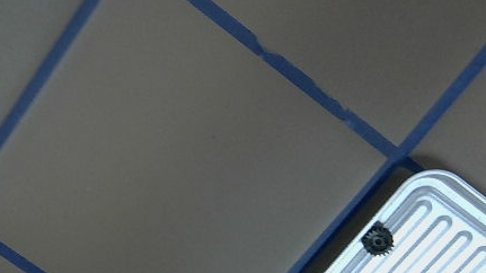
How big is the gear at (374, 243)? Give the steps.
Real span: about 2.1 cm
Edge pixels: (367, 251), (388, 231)
Span in the image = sqrt((388 - 367)^2 + (251 - 231)^2) = 29 px
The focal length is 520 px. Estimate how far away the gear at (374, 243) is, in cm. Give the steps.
Depth = focal length * real span / span in the image = 520 * 2.1 / 29 = 37.7 cm
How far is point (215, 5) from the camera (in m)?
0.358
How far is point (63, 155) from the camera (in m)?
0.392
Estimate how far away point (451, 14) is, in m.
0.350
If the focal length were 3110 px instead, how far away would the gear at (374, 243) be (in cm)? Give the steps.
Depth = focal length * real span / span in the image = 3110 * 2.1 / 29 = 225.2 cm
